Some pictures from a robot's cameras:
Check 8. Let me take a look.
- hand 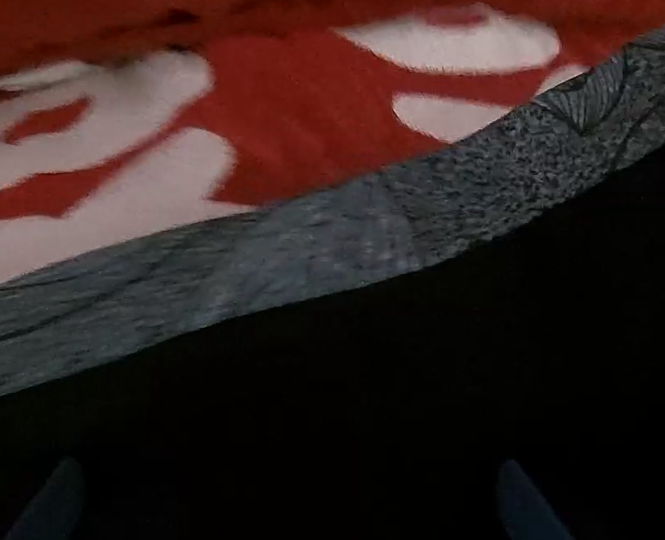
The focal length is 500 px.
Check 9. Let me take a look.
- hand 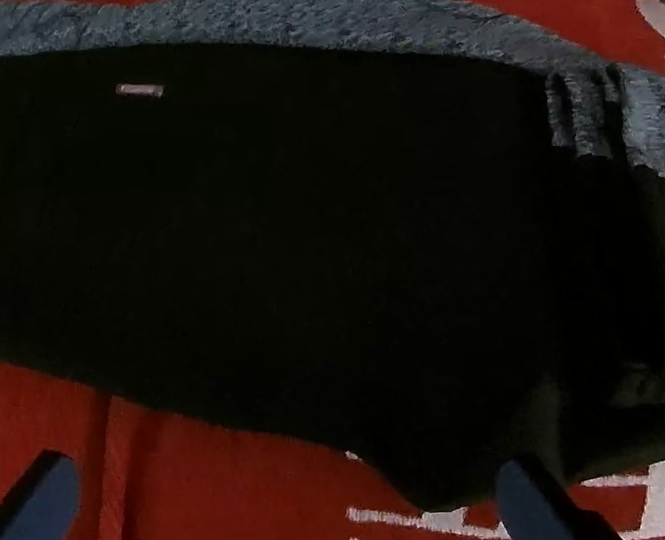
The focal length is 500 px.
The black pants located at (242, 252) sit 19.8 centimetres from the camera.
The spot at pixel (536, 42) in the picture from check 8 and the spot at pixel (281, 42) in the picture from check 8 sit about 13.5 centimetres from each other.
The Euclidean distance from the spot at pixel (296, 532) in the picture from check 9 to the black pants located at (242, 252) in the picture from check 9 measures 11.5 centimetres.
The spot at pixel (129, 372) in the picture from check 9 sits 17.9 centimetres from the camera.
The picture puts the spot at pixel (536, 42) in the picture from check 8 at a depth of 23.3 centimetres.
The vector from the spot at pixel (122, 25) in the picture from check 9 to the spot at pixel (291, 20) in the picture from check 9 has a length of 7.8 centimetres.
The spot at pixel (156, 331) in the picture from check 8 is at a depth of 12.5 centimetres.
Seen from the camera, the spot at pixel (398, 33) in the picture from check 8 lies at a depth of 21.1 centimetres.
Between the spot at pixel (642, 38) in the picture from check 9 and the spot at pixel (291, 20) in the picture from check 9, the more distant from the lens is the spot at pixel (642, 38) in the picture from check 9.
